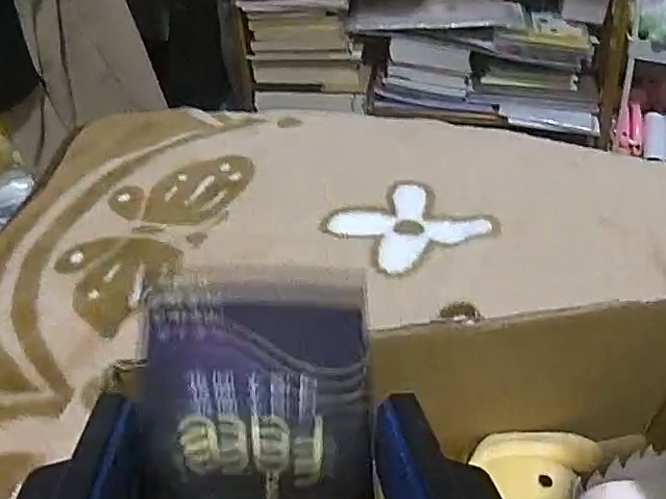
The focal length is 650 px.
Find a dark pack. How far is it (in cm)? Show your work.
Location: (256, 452)
Opposite edges: (142, 434), (371, 431)
Span in the image = sqrt((371 - 142)^2 + (434 - 431)^2) = 229 px
Real span: about 3.9 cm
Depth = focal length * real span / span in the image = 650 * 3.9 / 229 = 11.1 cm
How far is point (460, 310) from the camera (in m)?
0.357
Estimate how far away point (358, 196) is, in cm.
45.5
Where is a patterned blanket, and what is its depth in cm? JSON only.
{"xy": [475, 192], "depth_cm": 44.5}
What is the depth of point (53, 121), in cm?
111.3
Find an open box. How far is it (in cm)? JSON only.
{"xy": [569, 358], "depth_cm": 22.1}
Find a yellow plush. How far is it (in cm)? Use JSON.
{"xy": [538, 468], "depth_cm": 22.8}
